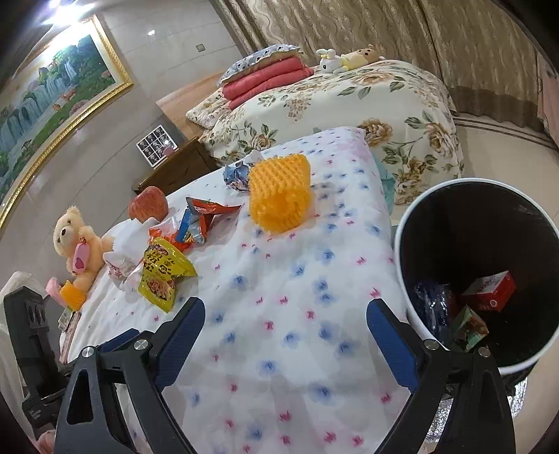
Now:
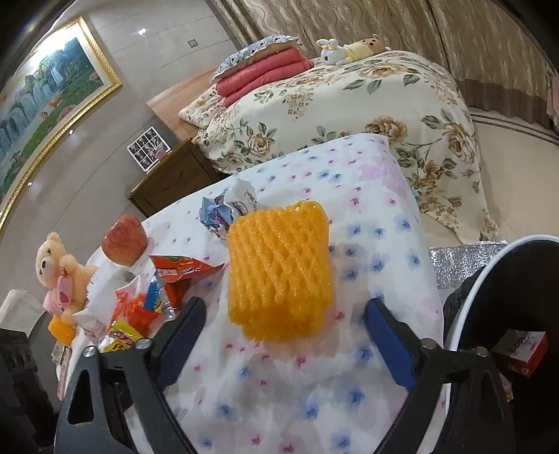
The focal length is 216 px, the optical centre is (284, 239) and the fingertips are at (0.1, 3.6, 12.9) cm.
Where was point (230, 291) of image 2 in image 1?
[251, 196]
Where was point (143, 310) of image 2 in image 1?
[174, 242]
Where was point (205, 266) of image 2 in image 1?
[226, 207]
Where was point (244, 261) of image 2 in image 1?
[261, 180]
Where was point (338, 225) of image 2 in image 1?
[318, 175]
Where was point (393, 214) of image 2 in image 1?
[354, 166]
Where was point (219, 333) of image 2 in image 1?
[236, 241]
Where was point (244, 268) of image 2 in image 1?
[262, 180]
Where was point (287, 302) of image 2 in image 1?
[285, 191]
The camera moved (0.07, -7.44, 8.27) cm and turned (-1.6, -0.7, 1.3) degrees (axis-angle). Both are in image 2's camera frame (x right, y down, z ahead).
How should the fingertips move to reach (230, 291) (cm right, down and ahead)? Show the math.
In image 1: (251, 196)
Lens distortion: small
With the camera's turn undone = (251, 196) rotated by (1.6, 0.7, -1.3) degrees = (252, 191)
Parallax in y = 191 - 291 = -100 px
Pixels from centre = 191 - 239 = -48 px
Depth = (focal length · move down - pixels from centre · move ahead) / parallax = (216 · (-7.44) - (-48) · 8.27) / (-100) = (-1607.04 - (-396.96)) / (-100) = -1210.08 / (-100) = 12.1 cm
Right of the camera = (x - centre x) · depth / focal length = (230 - 284) · 12.1 / 216 = -3.0 cm
Down from the camera = (y - centre y) · depth / focal length = (291 - 239) · 12.1 / 216 = 2.9 cm
From the fingertips = (right, down, depth) - fingertips = (-3.0, 2.9, 12.1) - (0.1, 3.6, 12.9) = (-3.1, -0.7, -0.8) cm
Would the fingertips close on that exact spot? maybe
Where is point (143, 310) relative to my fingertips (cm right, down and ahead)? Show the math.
In image 1: (174, 242)
Lens distortion: too large to triangulate
Depth ≈ 17.6 cm
Right of the camera ≈ -14.3 cm
Down from the camera ≈ 7.2 cm
From the fingertips = (right, down, depth) - fingertips = (-14.3, 7.2, 17.6) - (0.1, 3.6, 12.9) = (-14.4, 3.6, 4.7) cm
Would the fingertips close on that exact spot? no
